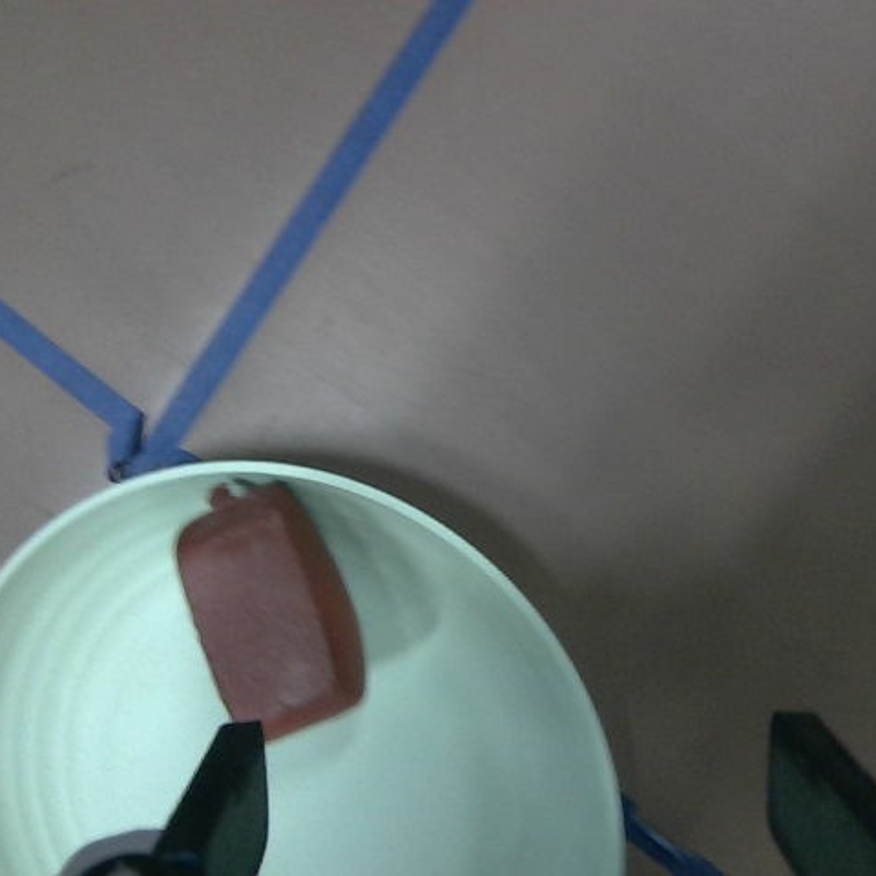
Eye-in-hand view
Input: In the direction the fingers point, how far is the plate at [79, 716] ahead of the jaws? A rough figure will do. Tell me briefly.
Output: About 0.09 m.
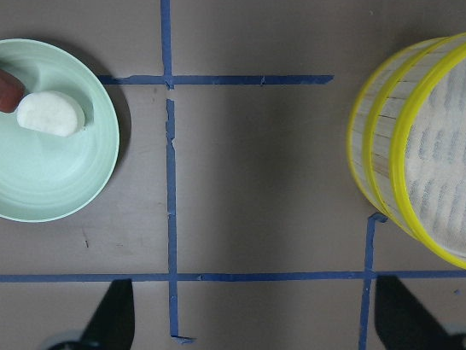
Input: In the direction the fingers point, how far is the plate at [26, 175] ahead of the jaws? A rough figure will do. Tell me briefly.
Output: About 0.30 m.
